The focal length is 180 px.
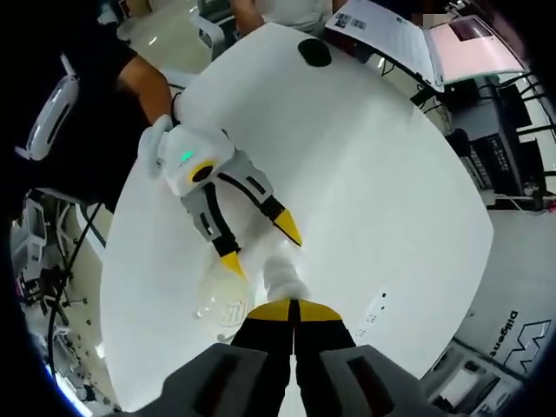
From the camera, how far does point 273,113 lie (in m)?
0.295

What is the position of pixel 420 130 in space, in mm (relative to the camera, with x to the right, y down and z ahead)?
(343, -217, 341)

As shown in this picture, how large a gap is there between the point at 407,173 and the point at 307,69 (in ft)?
1.043

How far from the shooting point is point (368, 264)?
322 mm

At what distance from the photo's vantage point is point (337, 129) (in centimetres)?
31.0

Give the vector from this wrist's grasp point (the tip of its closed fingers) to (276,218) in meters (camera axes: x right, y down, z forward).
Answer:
(-0.023, -0.051, 0.087)

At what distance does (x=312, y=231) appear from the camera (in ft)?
1.004

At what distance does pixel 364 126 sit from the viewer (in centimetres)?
31.8

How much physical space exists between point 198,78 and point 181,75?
159 millimetres

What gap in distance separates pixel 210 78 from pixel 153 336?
58.1 cm

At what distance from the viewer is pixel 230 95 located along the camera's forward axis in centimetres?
28.4

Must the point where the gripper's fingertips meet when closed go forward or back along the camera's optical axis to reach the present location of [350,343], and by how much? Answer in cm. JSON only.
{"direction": "back", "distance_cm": 6.7}

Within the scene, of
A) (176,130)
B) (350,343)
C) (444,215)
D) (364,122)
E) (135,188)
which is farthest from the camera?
(444,215)

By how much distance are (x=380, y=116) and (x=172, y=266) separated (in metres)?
0.518

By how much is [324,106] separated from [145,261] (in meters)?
0.461

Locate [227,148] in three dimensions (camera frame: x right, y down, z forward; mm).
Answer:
(-56, -62, 157)

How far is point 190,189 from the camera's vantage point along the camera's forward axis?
0.548ft

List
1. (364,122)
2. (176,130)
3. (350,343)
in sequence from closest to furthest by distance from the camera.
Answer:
1. (350,343)
2. (176,130)
3. (364,122)

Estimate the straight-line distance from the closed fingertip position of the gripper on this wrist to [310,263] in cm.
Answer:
18.3

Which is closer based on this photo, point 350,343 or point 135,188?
point 350,343

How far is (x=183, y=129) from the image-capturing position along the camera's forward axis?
135 millimetres

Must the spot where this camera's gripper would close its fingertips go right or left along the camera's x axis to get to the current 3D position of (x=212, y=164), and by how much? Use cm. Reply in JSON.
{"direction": "left", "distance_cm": 8.0}

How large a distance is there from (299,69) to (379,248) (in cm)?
40.9

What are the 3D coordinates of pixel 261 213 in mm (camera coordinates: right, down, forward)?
(-42, -2, 295)

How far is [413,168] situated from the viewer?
13.20 inches

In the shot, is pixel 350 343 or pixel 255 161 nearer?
pixel 350 343
